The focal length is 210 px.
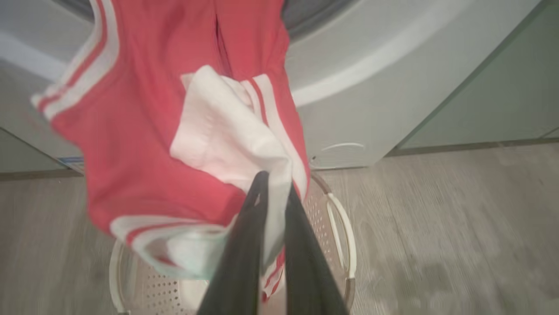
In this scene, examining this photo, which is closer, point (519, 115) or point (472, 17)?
point (472, 17)

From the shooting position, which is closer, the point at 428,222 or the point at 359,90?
the point at 359,90

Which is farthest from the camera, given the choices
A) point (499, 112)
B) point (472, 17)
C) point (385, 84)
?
point (499, 112)

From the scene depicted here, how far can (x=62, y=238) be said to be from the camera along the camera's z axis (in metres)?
0.436

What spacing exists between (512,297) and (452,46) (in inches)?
22.11

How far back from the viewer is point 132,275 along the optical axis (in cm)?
28.8

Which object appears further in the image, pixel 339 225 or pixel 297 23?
pixel 339 225

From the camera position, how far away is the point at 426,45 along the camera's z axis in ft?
0.729

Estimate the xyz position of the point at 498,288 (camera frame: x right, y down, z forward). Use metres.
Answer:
(0.476, 0.268, 0.436)

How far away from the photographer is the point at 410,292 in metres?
0.427

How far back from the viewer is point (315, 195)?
0.369 m

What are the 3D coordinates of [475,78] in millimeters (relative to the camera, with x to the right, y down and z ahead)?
(282, -125, 296)

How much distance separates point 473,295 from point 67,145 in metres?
0.807

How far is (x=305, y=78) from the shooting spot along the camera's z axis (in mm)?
270

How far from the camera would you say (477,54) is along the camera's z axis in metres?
0.238

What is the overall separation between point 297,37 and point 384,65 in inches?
4.13

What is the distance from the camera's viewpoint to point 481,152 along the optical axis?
0.610 metres

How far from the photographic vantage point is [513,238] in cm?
49.1

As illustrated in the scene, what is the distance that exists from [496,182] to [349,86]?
1.989 feet

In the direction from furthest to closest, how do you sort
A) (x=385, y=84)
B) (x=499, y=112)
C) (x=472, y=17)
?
(x=499, y=112), (x=385, y=84), (x=472, y=17)

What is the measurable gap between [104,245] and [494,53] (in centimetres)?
73.7

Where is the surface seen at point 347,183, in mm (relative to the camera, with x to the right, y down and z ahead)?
(168, 44, 533)

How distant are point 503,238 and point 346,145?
1.560ft
